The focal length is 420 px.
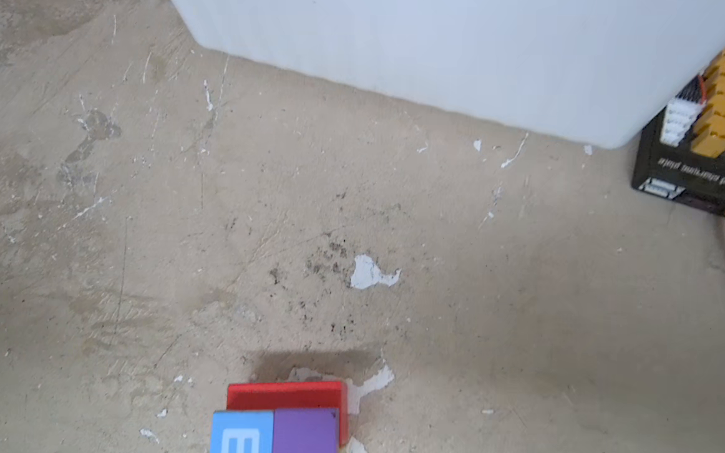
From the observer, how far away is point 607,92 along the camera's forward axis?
0.767 ft

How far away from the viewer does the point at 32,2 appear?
0.361 meters

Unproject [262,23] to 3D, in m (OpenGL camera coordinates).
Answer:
(-0.063, 0.117, -0.274)

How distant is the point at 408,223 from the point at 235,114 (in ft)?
0.479

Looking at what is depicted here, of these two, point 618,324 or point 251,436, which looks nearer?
point 251,436

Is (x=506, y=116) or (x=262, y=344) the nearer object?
(x=262, y=344)

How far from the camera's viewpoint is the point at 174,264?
27.1cm

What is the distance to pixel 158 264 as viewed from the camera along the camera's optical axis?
0.272m

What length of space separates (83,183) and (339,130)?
0.183 meters

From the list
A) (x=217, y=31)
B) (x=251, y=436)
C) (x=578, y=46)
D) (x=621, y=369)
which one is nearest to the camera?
(x=251, y=436)

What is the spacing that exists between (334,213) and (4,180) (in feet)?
0.786

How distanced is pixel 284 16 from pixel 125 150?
14.6 centimetres

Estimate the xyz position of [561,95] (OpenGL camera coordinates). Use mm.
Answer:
(111, 67, -245)

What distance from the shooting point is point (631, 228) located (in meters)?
0.263

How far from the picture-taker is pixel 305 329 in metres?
0.252

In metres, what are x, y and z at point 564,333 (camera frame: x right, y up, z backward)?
(0.118, -0.059, -0.243)

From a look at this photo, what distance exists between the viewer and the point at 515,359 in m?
0.239

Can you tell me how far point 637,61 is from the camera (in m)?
0.209

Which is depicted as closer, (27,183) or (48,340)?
(48,340)

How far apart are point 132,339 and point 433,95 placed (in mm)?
239

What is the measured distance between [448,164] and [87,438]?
27.2cm

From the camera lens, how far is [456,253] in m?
0.264

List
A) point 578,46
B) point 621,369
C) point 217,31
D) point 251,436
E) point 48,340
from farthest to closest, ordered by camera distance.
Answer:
point 217,31 > point 48,340 > point 621,369 > point 578,46 > point 251,436
